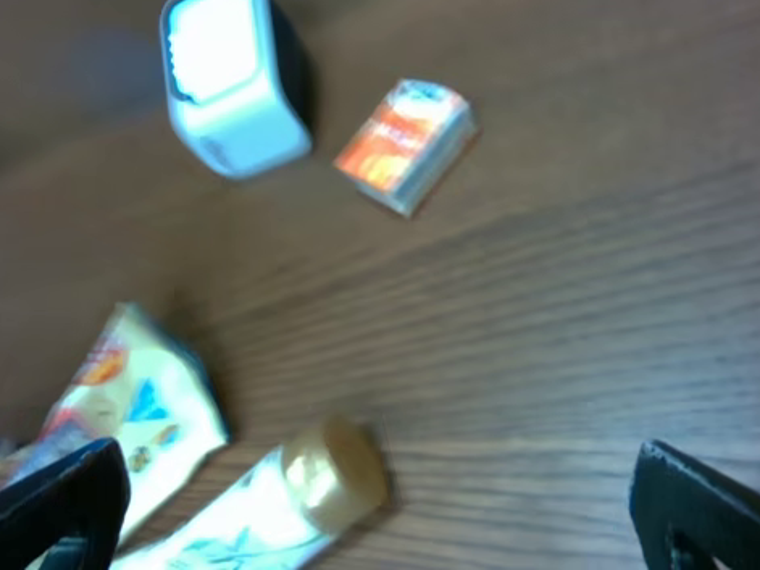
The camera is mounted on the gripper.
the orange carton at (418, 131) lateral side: Right.
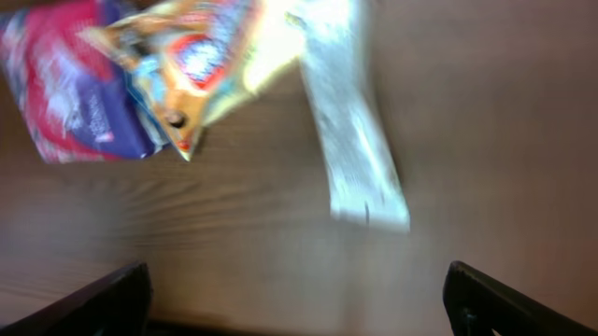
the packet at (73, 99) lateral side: Left.
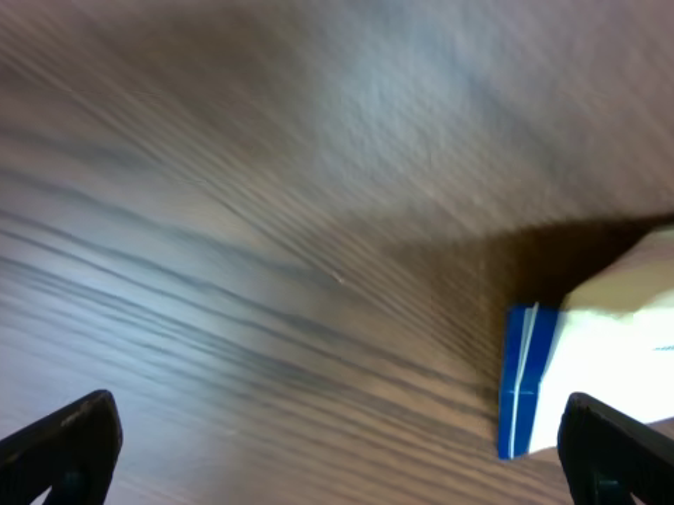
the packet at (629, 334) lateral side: Right.
